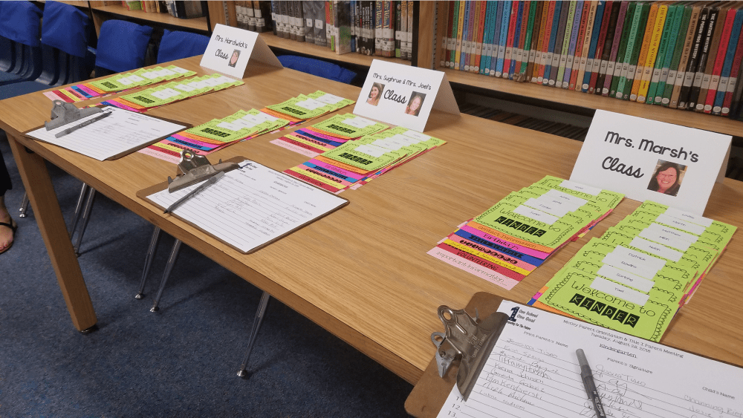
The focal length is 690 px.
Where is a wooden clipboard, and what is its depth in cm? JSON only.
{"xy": [234, 159], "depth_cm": 126.0}
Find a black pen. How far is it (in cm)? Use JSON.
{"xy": [195, 191], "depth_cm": 115.1}
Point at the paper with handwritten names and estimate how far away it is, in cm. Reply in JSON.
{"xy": [251, 206], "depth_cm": 110.2}
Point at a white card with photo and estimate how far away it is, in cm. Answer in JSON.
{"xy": [651, 160], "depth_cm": 109.3}
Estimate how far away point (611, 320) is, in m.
0.85
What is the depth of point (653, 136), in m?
1.09
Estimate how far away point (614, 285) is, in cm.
90.5
